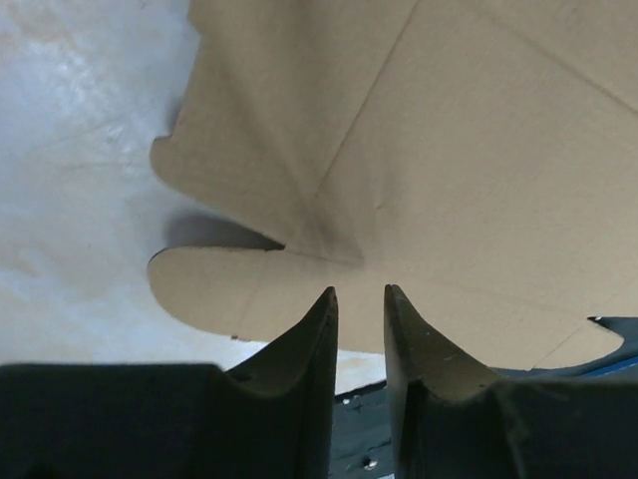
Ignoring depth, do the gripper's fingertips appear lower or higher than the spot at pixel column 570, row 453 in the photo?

The gripper's fingertips are higher in the photo.

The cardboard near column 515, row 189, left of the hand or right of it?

With the gripper as reference, the cardboard near column 515, row 189 sits to the right.

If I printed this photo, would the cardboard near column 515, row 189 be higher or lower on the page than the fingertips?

In the photo, the cardboard near column 515, row 189 appears higher than the fingertips.

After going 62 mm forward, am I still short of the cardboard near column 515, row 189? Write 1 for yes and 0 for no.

0

